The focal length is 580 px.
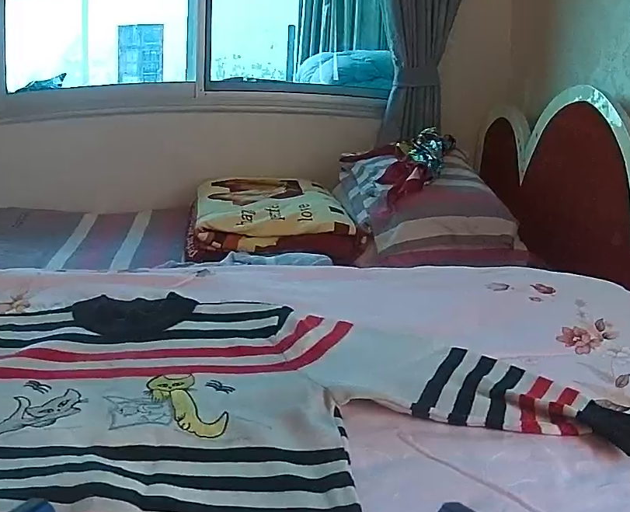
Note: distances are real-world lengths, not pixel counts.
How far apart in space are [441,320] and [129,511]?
0.49m

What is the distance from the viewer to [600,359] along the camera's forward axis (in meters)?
0.69

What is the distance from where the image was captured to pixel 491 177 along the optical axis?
7.274 feet

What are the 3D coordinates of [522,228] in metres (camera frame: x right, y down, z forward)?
(0.732, -0.118, 1.966)

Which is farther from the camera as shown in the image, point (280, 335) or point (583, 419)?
point (280, 335)

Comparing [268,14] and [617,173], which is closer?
[617,173]

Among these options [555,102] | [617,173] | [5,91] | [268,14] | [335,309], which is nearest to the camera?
[335,309]

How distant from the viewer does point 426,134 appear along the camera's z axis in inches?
80.48

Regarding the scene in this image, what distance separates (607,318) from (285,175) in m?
1.61

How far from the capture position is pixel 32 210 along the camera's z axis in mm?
2099

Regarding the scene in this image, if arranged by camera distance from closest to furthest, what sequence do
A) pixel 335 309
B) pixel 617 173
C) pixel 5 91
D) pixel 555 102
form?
pixel 335 309 → pixel 617 173 → pixel 555 102 → pixel 5 91

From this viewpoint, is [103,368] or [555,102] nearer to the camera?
[103,368]

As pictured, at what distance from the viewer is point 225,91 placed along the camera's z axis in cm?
218.2

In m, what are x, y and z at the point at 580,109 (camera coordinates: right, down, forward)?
(0.811, -0.478, 1.613)

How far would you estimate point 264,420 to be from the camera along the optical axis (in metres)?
0.51

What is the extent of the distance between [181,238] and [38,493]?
4.915 ft

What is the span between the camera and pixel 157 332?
65.6 cm

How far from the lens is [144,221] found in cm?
202.1

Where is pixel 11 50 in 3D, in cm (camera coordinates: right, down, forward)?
(-120.1, -90.9, 206.3)

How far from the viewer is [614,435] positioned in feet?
1.66

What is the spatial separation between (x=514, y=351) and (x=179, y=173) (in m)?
1.73

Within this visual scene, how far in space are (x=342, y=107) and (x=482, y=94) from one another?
58.4 cm

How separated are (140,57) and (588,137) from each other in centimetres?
169.6
